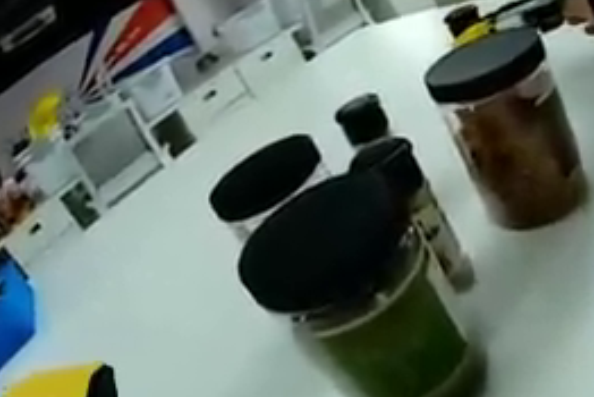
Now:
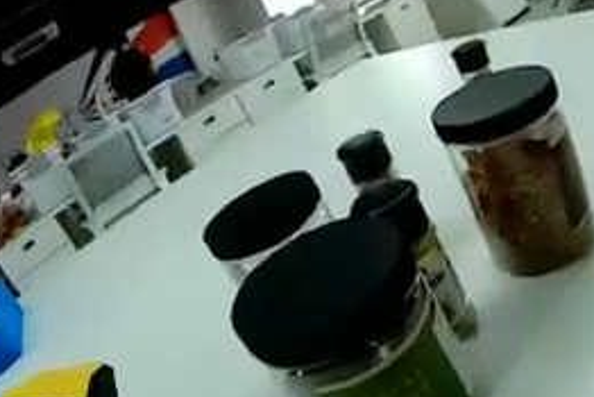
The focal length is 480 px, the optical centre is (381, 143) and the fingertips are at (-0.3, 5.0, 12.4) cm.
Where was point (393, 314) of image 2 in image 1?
[389, 262]
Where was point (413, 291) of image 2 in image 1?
[406, 240]
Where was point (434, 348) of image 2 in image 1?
[430, 296]
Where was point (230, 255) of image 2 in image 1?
[234, 216]
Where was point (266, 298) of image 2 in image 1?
[270, 252]
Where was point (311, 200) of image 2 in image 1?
[311, 161]
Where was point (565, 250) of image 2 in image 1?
[557, 203]
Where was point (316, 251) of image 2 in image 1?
[315, 206]
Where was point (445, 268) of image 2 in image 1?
[441, 222]
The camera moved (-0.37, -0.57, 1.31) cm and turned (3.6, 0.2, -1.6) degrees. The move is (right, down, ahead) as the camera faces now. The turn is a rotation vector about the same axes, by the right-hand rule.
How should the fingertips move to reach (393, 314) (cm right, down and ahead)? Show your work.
In image 1: (389, 262)
Lens distortion: too large to triangulate
Depth by eye ≈ 17.3 cm
Right of the camera ≈ 0.4 cm
Down from the camera ≈ 6.4 cm
Offset = (right, down, depth) - fingertips = (0.4, 6.4, 17.3) - (-0.3, 5.0, 12.4) = (0.7, 1.4, 4.9) cm
Between the fingers? no
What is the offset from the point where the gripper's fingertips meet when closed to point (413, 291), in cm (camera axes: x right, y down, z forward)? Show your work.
In image 1: (406, 240)
Lens distortion: too large to triangulate
Depth by eye ≈ 18.7 cm
Right of the camera ≈ 1.3 cm
Down from the camera ≈ 6.0 cm
Offset = (right, down, depth) - fingertips = (1.3, 6.0, 18.7) - (-0.3, 5.0, 12.4) = (1.6, 1.0, 6.3) cm
Between the fingers? no
